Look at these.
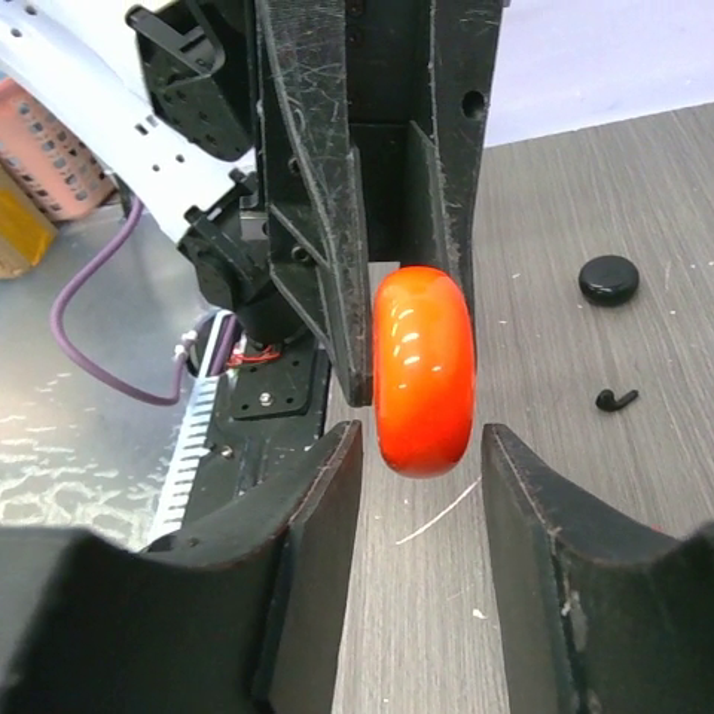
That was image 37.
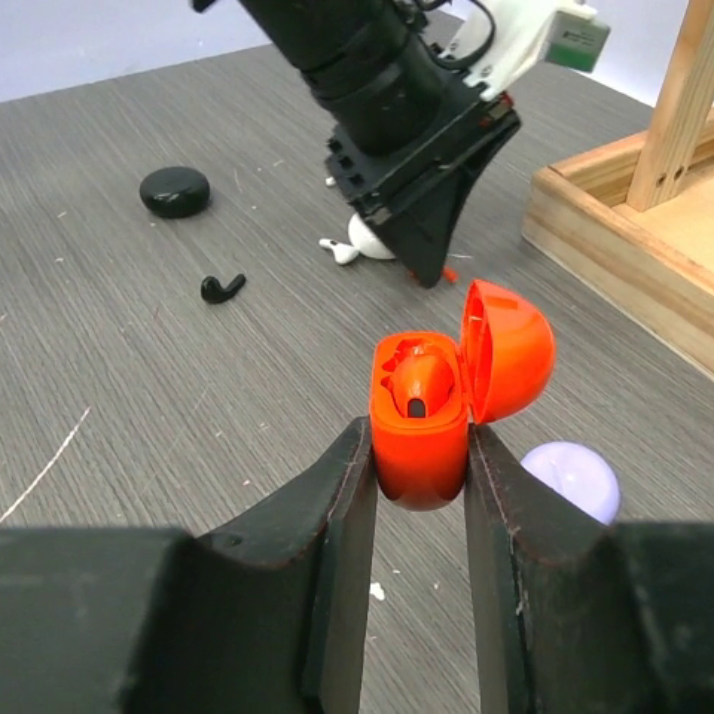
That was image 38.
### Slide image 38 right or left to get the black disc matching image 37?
Right

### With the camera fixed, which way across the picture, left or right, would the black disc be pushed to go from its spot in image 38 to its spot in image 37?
Right

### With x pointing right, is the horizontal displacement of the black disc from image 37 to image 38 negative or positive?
Negative

